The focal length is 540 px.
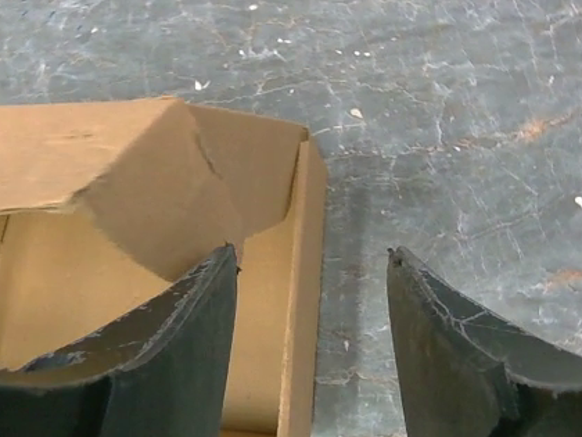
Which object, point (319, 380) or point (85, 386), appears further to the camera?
point (319, 380)

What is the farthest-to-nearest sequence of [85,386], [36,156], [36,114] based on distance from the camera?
[36,114]
[36,156]
[85,386]

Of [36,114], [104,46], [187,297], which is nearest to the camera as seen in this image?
[187,297]

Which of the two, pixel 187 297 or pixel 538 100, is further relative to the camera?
pixel 538 100

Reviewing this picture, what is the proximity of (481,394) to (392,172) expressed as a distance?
31.6 centimetres

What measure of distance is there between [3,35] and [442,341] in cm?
50.8

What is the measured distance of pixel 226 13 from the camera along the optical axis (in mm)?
425

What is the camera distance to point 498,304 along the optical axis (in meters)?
0.344

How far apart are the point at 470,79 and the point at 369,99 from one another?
0.237 feet

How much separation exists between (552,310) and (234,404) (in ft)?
0.710

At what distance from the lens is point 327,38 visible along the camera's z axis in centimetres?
40.2

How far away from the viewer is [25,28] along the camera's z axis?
46.9cm

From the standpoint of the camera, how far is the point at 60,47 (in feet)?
1.500

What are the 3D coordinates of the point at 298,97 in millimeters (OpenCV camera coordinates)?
(6, -90, 400)

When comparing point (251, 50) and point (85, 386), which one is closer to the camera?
point (85, 386)

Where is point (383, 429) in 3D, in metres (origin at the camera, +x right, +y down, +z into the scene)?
(0.060, 0.135, 0.349)

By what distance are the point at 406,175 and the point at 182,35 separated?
21.3cm

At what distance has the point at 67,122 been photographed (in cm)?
14.8

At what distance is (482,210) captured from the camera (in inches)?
14.00

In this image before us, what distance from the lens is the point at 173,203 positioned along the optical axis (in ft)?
0.511

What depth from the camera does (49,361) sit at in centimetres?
7.8

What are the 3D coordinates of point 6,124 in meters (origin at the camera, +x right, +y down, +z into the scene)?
(-0.079, -0.026, 0.153)
